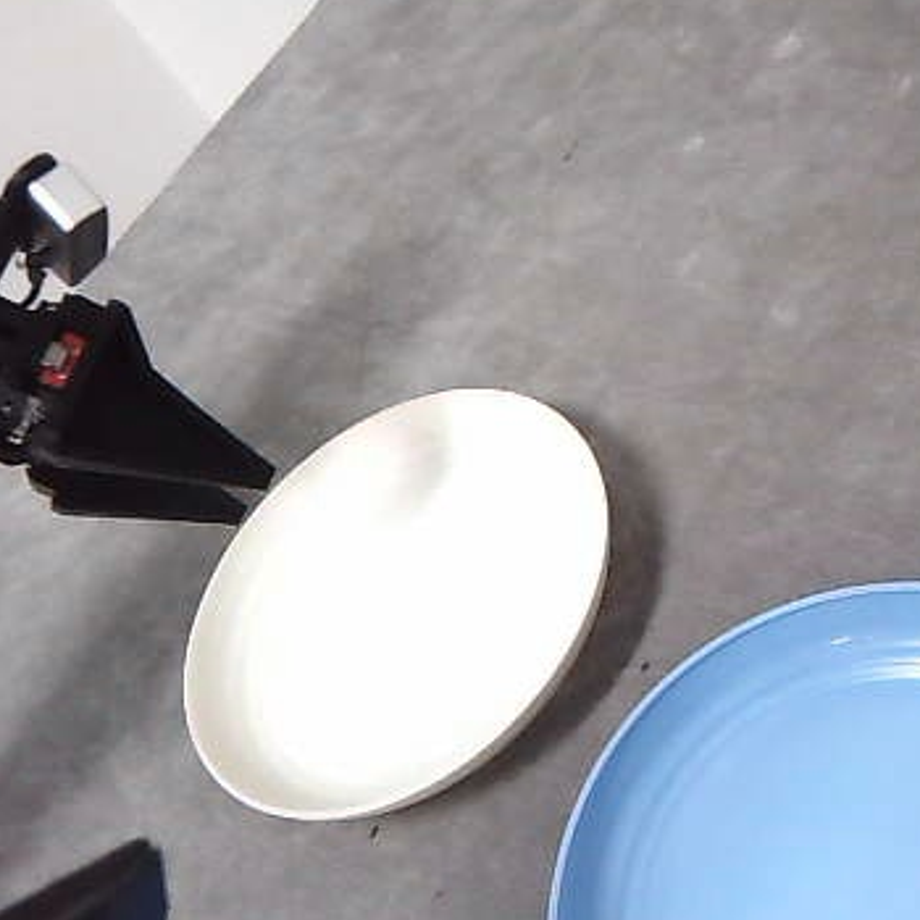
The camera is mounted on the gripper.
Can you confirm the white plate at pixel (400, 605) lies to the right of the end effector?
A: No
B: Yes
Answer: A: No
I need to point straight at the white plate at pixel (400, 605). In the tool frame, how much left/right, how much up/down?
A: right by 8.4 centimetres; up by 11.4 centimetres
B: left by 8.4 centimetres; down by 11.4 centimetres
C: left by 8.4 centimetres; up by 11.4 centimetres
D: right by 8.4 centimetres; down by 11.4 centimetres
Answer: B: left by 8.4 centimetres; down by 11.4 centimetres
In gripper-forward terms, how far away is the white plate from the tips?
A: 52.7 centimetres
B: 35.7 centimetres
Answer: B: 35.7 centimetres
